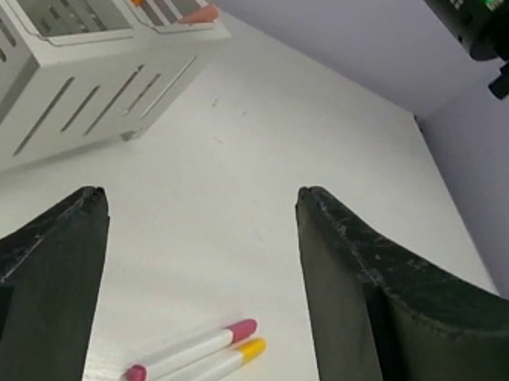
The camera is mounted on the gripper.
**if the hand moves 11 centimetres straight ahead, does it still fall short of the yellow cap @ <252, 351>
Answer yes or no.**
no

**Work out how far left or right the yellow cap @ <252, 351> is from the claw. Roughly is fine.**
right 1 inch

